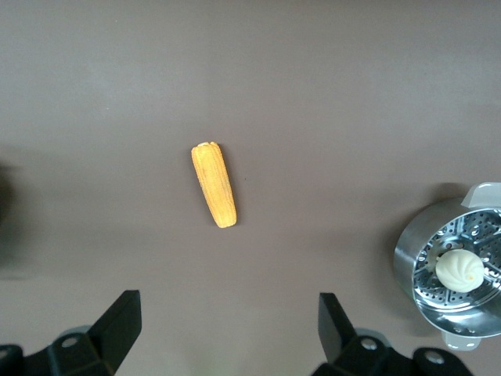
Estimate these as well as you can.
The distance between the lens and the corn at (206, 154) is 515 mm.
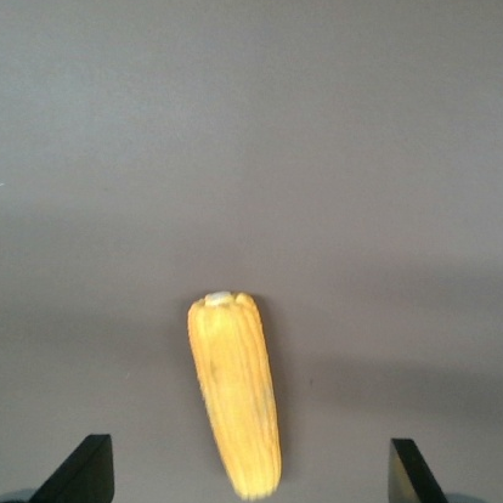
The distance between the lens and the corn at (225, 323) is 317 mm.
